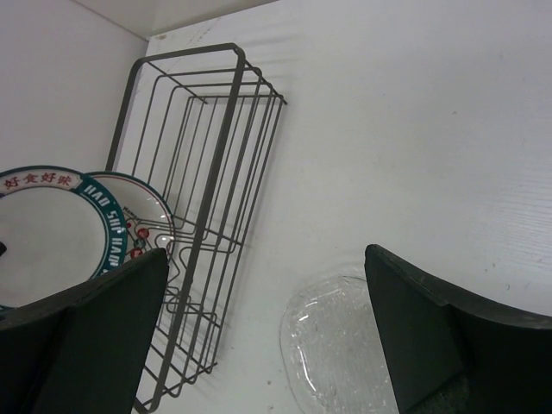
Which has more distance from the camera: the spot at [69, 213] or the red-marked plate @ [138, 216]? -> the red-marked plate @ [138, 216]
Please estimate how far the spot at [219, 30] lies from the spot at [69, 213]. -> roughly 375 mm
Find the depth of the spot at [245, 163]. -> roughly 474 mm
